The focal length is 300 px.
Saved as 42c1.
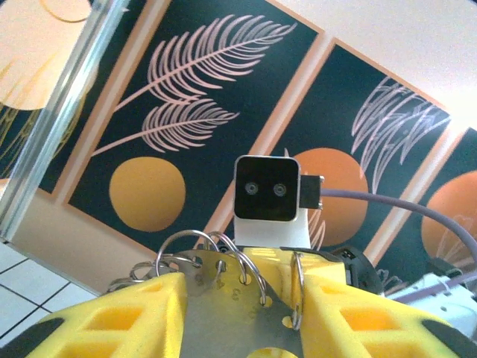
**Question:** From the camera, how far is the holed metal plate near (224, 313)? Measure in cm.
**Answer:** roughly 10.2cm

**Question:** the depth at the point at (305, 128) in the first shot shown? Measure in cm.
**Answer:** roughly 65.3cm

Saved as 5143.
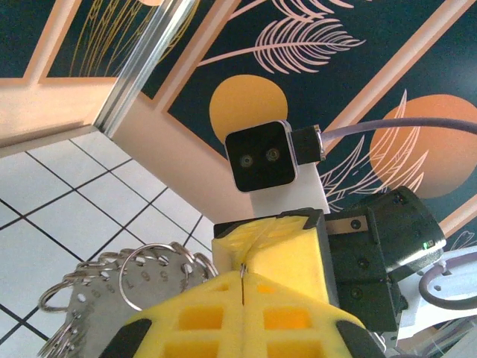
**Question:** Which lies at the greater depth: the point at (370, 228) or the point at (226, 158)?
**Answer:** the point at (226, 158)

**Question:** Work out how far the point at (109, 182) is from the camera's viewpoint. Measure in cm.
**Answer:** roughly 54.4cm

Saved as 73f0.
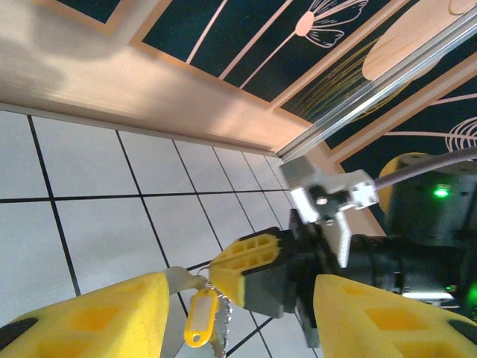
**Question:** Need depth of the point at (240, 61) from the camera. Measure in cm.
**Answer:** roughly 42.4cm

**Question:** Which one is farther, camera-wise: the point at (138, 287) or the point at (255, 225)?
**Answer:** the point at (255, 225)

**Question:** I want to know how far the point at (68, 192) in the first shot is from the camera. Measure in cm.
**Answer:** roughly 68.4cm

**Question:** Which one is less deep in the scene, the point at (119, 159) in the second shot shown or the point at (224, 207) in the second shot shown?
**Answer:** the point at (119, 159) in the second shot shown

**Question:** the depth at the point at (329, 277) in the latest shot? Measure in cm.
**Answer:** roughly 8.5cm

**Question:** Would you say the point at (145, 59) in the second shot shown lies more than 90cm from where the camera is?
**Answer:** no

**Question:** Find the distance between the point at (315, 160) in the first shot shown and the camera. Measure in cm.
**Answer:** roughly 66.3cm

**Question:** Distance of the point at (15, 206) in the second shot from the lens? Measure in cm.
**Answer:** roughly 38.5cm

